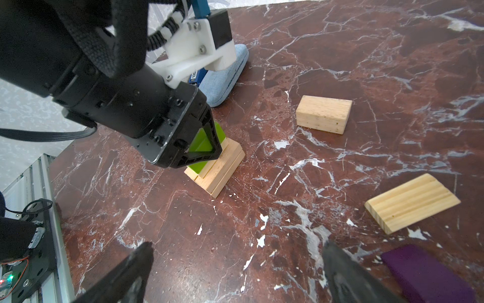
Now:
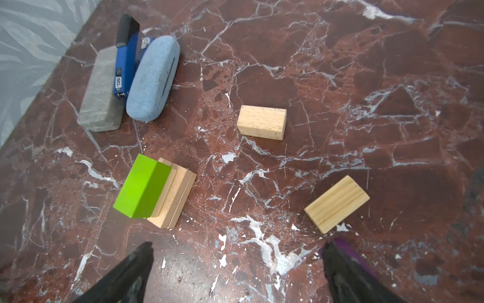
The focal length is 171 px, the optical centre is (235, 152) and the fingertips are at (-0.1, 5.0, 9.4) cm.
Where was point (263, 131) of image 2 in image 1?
[323, 120]
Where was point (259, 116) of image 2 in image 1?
[321, 104]
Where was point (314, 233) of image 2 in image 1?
[377, 233]
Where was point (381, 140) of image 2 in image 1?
[475, 145]
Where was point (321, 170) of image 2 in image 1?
[389, 168]
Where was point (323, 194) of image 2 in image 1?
[392, 189]
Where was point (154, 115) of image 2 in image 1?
[217, 102]
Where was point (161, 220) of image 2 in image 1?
[208, 184]
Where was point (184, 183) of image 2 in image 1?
[233, 157]
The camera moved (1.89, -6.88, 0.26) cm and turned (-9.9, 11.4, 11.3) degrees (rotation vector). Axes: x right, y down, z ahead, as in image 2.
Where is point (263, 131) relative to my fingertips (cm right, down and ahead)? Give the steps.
Same point in image 1: (323, 120)
Lens distortion: small
Corrected for the turn = (323, 120) rotated by (9.9, -11.4, -11.3) degrees = (277, 78)
Parallax in y = 78 - 131 = -53 px
Pixels from centre = 78 - 152 = -74 px
Depth = (focal length * move down - pixels from centre * move ahead) / parallax = (171 * (-6.88) - (-74) * 0.26) / (-53) = (-1176.48 - (-19.24)) / (-53) = -1157.24 / (-53) = 21.8 cm
Right of the camera: about 3.5 cm
Down from the camera: about -2.5 cm
From the fingertips = (right, down, depth) - fingertips = (3.5, -2.5, 21.8) - (-0.1, 5.0, 9.4) = (3.6, -7.5, 12.4) cm
Between the fingers? no
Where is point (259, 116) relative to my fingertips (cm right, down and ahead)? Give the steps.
Same point in image 1: (321, 104)
Lens distortion: small
Corrected for the turn = (321, 104) rotated by (9.9, -11.4, -11.3) degrees = (273, 62)
Parallax in y = 62 - 116 = -54 px
Pixels from centre = 62 - 152 = -90 px
Depth = (focal length * move down - pixels from centre * move ahead) / parallax = (171 * (-6.88) - (-90) * 0.26) / (-54) = (-1176.48 - (-23.4)) / (-54) = -1153.08 / (-54) = 21.4 cm
Right of the camera: about 3.0 cm
Down from the camera: about -4.3 cm
From the fingertips = (right, down, depth) - fingertips = (3.0, -4.3, 21.4) - (-0.1, 5.0, 9.4) = (3.1, -9.3, 12.0) cm
Between the fingers? no
